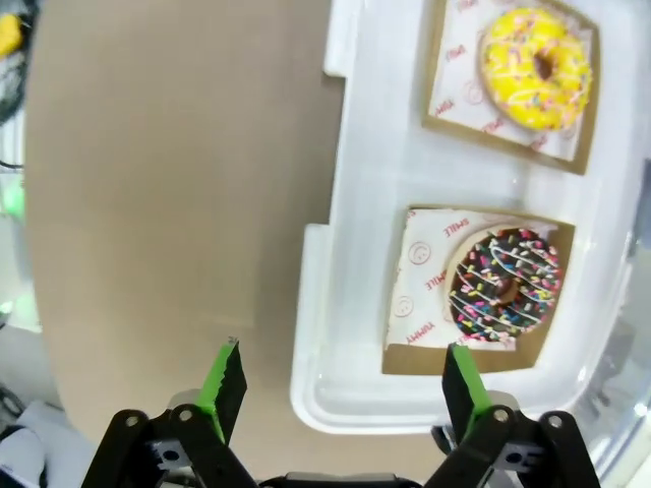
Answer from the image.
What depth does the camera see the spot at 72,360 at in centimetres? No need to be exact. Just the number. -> 30
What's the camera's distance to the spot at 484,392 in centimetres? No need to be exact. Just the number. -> 10
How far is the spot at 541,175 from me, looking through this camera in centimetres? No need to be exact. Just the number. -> 26
